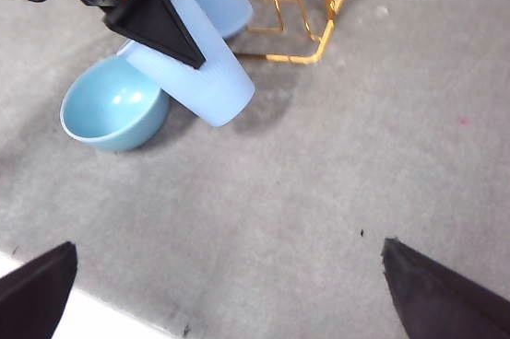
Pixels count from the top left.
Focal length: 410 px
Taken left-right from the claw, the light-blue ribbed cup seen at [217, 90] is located 1.1 cm to the left.
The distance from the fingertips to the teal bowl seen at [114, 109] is 39.4 cm.
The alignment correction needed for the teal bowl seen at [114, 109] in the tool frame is 13.4 cm to the left and 5.4 cm down.
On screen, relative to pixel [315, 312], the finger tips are higher.
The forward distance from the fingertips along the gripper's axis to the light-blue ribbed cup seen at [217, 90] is 23.2 cm.
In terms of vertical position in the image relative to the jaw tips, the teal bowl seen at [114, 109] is further up.
